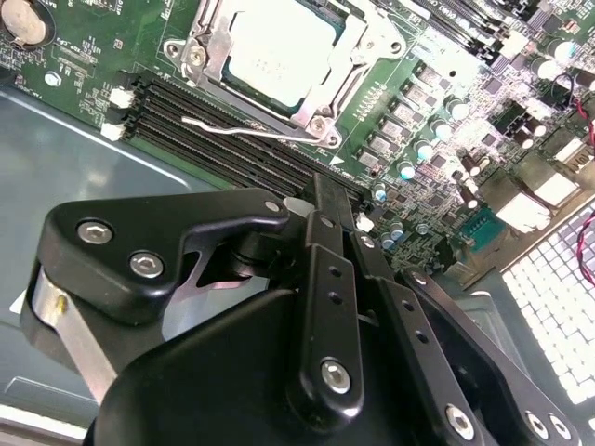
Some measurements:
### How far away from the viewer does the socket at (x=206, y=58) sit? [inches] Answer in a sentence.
The socket at (x=206, y=58) lies at roughly 7.0 in from the camera.

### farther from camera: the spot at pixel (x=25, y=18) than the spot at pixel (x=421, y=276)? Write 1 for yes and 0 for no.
1

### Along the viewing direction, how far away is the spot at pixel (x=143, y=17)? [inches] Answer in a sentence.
The spot at pixel (x=143, y=17) lies at roughly 6.9 in from the camera.

